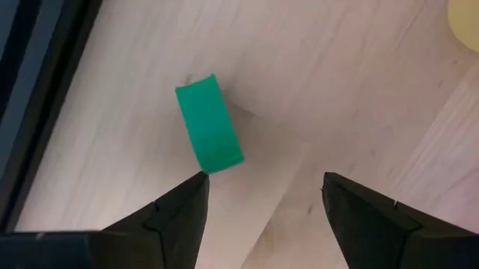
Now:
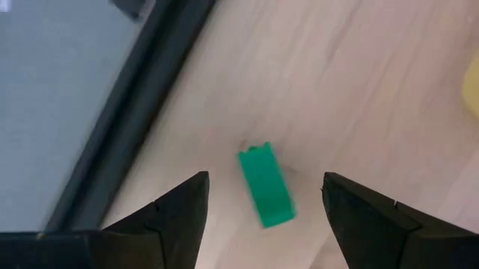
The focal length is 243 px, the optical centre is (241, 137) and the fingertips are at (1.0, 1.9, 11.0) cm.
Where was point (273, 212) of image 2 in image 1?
[216, 157]
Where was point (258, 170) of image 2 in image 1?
[201, 110]
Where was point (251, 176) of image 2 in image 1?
[191, 117]
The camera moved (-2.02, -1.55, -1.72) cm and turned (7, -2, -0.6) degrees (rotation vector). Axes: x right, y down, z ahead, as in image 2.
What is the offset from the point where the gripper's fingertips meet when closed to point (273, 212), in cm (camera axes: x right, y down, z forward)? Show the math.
Same point in image 1: (216, 157)
Lens distortion: small
Without the rotation = (216, 157) rotated by (-7, 2, 0.6) degrees = (224, 187)
Disparity in x = 224 − 273 = -49 px
Pixels from centre = 224 − 241 = -17 px
Depth = (focal length × move right − pixels from centre × move ahead) / disparity = (243 × (-2.02) − (-17) × (-1.72)) / (-49) = (-490.86 − 29.24) / (-49) = -520.1 / (-49) = 10.6 cm
Right of the camera = (x − centre x) × depth / focal length = (273 − 241) × 10.6 / 243 = 1.4 cm
Down from the camera = (y − centre y) × depth / focal length = (212 − 137) × 10.6 / 243 = 3.3 cm
Offset = (right, down, depth) − fingertips = (1.4, 3.3, 10.6) − (1.0, 1.9, 11.0) = (0.4, 1.4, -0.4) cm
Is that point where the fingertips would close? maybe
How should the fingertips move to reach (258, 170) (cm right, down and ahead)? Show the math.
Same point in image 1: (201, 110)
Lens distortion: small
Without the rotation = (201, 110) rotated by (-7, 2, 0.6) degrees = (210, 139)
Disparity in x = 210 − 258 = -48 px
Pixels from centre = 210 − 241 = -31 px
Depth = (focal length × move right − pixels from centre × move ahead) / disparity = (243 × (-2.02) − (-31) × (-1.72)) / (-48) = (-490.86 − 53.32) / (-48) = -544.18 / (-48) = 11.3 cm
Right of the camera = (x − centre x) × depth / focal length = (258 − 241) × 11.3 / 243 = 0.8 cm
Down from the camera = (y − centre y) × depth / focal length = (170 − 137) × 11.3 / 243 = 1.5 cm
Offset = (right, down, depth) − fingertips = (0.8, 1.5, 11.3) − (1.0, 1.9, 11.0) = (-0.2, -0.4, 0.3) cm
Is that point where the fingertips would close? yes
